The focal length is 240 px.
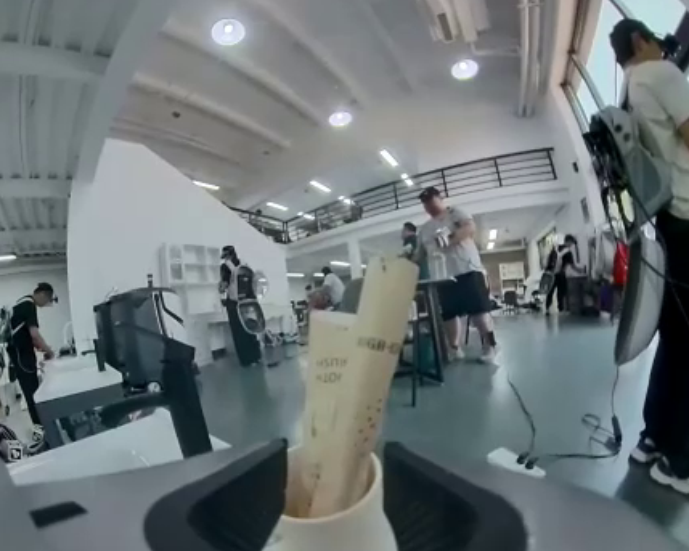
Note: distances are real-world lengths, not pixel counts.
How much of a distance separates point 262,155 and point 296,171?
4.235 ft

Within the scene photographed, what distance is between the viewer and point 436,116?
19.056 feet

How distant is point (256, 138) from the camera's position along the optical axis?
22.897 feet

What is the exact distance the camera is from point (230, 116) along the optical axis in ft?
19.054

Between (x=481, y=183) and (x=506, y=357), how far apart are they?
14.784ft

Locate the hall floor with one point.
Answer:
(572, 376)

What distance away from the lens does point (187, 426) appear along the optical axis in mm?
222

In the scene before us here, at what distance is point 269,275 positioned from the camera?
510.4cm

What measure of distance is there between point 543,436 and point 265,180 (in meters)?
9.227

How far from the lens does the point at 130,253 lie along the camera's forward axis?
8.846 feet

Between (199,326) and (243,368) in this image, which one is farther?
(199,326)

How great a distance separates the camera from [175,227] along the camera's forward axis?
11.439ft

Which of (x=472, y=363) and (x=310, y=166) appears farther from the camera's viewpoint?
(x=310, y=166)

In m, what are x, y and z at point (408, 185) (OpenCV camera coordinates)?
(1.730, -2.473, 6.517)

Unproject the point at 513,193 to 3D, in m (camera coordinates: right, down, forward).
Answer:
(3.673, -1.928, 4.799)

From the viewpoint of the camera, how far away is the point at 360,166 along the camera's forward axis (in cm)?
794.9

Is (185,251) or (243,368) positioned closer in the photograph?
(243,368)

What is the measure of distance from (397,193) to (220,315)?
218.29 inches
